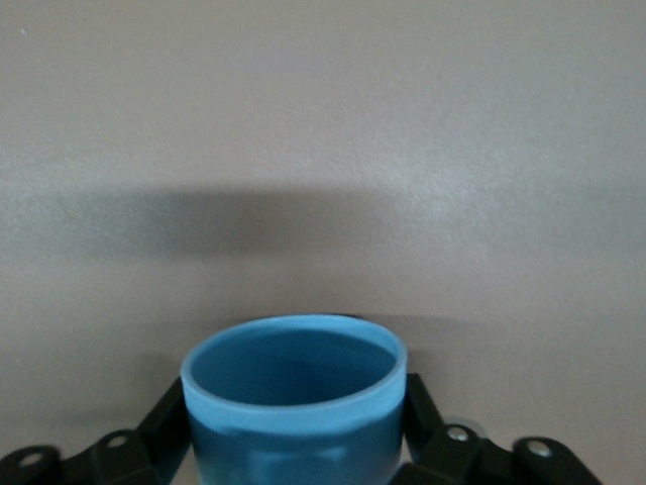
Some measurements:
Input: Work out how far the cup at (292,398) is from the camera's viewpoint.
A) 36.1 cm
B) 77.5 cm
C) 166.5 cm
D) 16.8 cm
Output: D
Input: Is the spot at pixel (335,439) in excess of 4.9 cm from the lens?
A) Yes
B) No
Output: A
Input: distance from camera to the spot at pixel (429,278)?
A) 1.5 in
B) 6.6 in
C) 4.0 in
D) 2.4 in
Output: B
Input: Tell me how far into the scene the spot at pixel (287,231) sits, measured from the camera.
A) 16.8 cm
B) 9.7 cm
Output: A
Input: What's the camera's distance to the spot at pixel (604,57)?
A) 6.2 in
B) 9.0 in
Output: A
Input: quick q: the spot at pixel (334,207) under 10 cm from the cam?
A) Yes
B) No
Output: B
